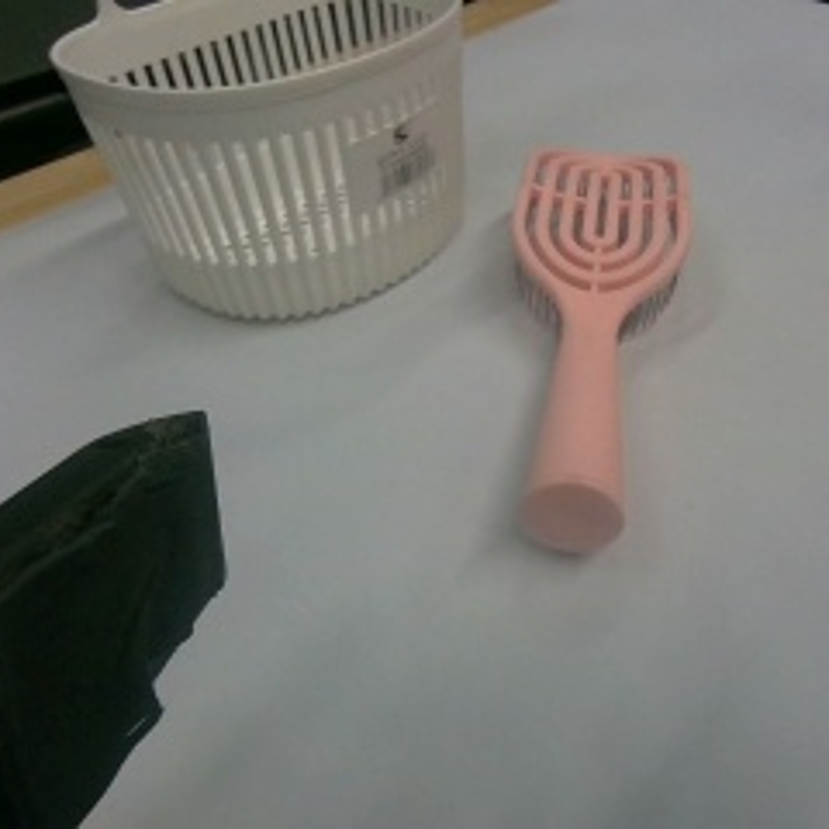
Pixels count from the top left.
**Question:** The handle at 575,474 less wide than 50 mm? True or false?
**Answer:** true

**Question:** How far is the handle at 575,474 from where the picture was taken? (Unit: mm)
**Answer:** 207 mm

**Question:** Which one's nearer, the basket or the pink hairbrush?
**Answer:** the basket

